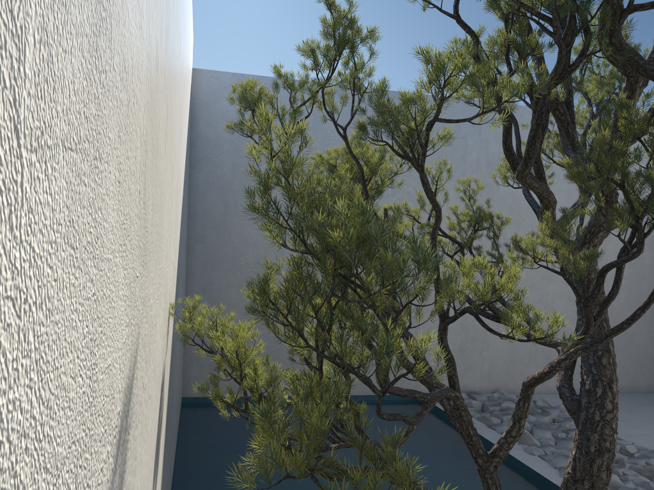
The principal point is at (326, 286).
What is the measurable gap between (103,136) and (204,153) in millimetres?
4295

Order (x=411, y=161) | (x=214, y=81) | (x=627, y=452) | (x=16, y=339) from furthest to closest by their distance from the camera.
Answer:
(x=214, y=81), (x=627, y=452), (x=411, y=161), (x=16, y=339)

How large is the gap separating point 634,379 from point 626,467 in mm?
2597

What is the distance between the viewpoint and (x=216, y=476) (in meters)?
3.27

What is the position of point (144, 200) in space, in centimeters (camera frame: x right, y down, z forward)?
(-34, -16, 106)

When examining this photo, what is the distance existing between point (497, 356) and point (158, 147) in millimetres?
4670

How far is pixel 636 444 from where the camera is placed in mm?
3956

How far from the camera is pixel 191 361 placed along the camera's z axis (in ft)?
15.7

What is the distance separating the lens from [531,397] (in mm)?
2103

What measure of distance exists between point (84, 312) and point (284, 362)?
177 inches

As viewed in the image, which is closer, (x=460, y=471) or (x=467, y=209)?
(x=467, y=209)

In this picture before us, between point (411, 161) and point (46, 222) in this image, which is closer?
point (46, 222)

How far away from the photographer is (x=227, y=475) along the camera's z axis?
10.8ft

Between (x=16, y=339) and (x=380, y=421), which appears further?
(x=380, y=421)

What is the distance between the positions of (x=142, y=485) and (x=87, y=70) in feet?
3.21

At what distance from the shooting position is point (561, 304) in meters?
5.55

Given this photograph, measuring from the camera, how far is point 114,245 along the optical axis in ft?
2.34

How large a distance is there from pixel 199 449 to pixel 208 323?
1894 mm

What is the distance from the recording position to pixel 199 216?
4741mm

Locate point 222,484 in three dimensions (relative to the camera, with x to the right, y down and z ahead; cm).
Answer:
(-58, 111, 316)

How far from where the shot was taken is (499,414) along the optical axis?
4.56 meters

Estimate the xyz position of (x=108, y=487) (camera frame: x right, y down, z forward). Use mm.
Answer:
(-283, 262, 733)

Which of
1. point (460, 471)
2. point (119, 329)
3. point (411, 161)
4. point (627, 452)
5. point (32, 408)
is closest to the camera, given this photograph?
point (32, 408)
